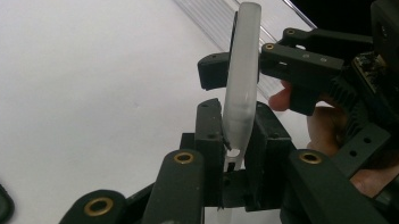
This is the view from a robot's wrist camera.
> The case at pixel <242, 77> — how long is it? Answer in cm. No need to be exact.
It's about 6 cm long.
